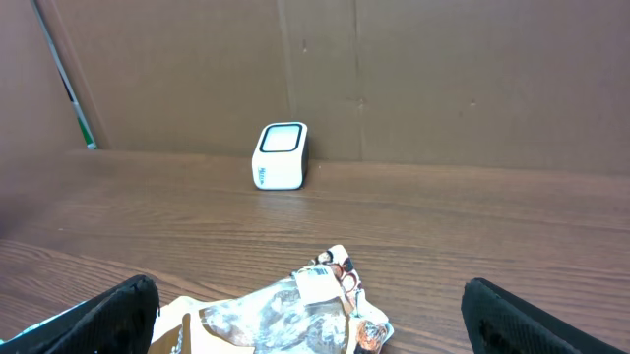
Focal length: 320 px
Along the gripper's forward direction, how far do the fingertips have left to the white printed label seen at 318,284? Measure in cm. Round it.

17 centimetres

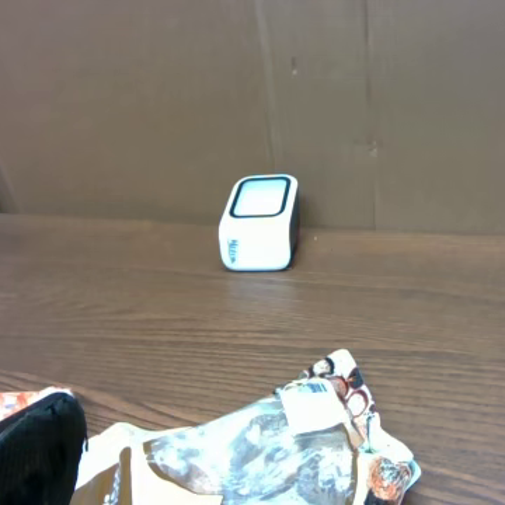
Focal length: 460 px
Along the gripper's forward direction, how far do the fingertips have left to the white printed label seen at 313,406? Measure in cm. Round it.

17 centimetres

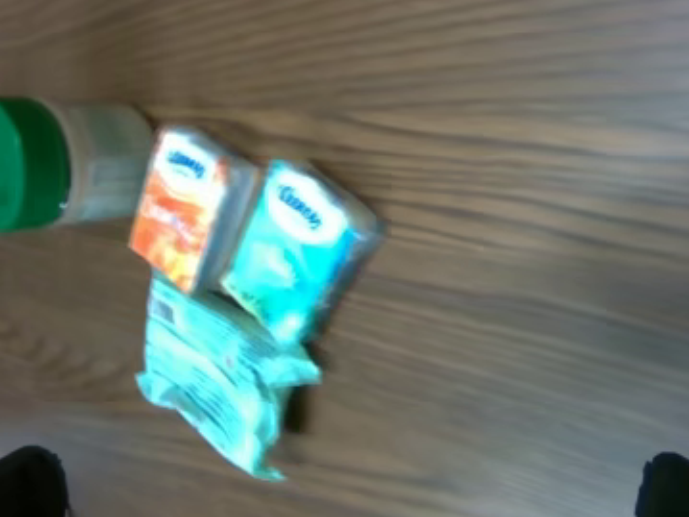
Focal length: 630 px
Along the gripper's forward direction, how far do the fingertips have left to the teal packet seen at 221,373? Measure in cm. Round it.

19 centimetres

